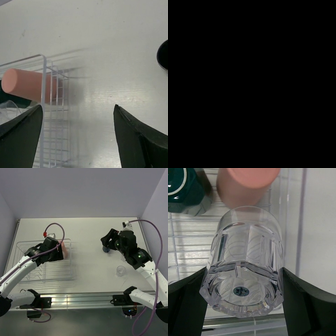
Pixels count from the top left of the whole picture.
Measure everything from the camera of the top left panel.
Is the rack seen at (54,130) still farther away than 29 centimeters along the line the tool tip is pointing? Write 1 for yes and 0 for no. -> 0
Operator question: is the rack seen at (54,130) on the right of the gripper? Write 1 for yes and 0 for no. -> 0
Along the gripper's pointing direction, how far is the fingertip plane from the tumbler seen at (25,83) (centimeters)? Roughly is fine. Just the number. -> 20
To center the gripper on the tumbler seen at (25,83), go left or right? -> left
